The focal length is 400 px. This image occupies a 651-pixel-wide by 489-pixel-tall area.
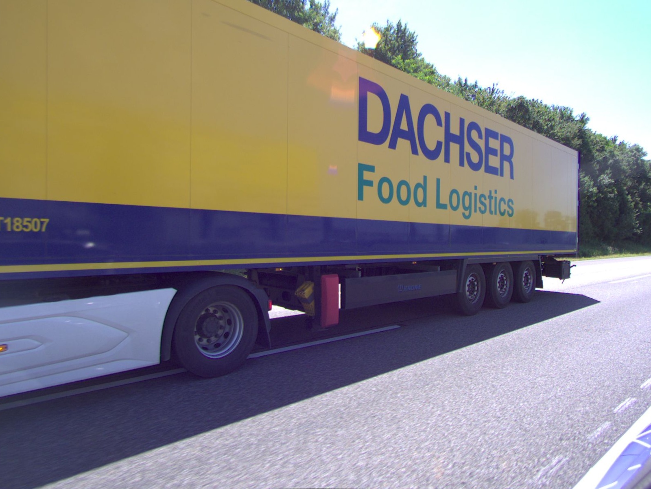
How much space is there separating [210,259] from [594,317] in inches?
288

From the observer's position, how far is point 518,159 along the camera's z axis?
9.10 meters

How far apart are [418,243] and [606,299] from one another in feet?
22.1

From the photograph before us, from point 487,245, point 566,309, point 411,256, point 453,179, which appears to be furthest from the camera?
point 566,309

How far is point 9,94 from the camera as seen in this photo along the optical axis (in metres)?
3.11

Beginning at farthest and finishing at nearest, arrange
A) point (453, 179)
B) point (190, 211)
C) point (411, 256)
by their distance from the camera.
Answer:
point (453, 179) → point (411, 256) → point (190, 211)

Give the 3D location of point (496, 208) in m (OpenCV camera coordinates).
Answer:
(3.52, -0.72, 8.36)

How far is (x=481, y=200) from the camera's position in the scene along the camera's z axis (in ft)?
26.1

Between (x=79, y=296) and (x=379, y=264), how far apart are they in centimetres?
429

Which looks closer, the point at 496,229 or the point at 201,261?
the point at 201,261

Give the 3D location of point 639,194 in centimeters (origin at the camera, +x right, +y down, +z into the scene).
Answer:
(4341, -660, 5613)

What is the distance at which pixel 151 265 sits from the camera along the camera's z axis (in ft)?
12.3

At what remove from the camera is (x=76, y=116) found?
337 cm

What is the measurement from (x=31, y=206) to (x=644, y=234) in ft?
242

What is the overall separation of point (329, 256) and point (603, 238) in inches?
2237

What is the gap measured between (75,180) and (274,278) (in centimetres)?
414

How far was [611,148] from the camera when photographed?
176ft

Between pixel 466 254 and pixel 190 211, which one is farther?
pixel 466 254

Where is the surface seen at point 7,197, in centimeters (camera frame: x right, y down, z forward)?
(-288, -41, 362)

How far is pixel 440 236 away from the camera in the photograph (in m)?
7.01

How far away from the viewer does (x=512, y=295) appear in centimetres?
914

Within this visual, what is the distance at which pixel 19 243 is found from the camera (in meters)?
3.19

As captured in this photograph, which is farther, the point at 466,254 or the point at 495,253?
the point at 495,253
